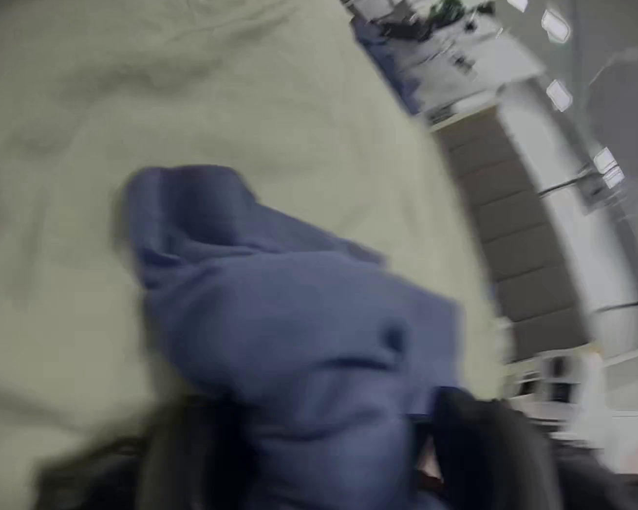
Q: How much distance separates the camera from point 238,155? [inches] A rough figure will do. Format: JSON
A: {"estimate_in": 5}
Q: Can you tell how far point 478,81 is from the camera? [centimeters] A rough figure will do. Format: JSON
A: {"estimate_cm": 219}
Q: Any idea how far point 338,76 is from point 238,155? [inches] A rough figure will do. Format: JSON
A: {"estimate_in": 11}
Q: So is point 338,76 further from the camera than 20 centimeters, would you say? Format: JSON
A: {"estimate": true}
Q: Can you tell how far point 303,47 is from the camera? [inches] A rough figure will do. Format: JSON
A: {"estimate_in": 10}
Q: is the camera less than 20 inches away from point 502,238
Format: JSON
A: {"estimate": false}
